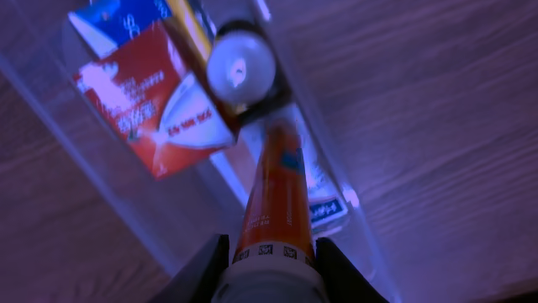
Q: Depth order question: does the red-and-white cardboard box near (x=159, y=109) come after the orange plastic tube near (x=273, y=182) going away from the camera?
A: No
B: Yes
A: B: Yes
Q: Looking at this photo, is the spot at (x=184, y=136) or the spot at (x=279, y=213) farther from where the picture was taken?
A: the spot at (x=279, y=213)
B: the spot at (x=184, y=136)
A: B: the spot at (x=184, y=136)
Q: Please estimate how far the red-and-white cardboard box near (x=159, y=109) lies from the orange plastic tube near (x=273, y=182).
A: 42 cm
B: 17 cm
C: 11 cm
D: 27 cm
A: C: 11 cm
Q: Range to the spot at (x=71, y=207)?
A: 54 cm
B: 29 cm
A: B: 29 cm
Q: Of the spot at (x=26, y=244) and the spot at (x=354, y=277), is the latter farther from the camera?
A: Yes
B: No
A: B: No
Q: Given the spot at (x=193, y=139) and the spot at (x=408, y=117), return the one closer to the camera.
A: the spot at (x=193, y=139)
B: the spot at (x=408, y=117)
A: A: the spot at (x=193, y=139)
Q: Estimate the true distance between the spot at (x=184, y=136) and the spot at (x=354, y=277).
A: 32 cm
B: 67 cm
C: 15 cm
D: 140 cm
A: C: 15 cm
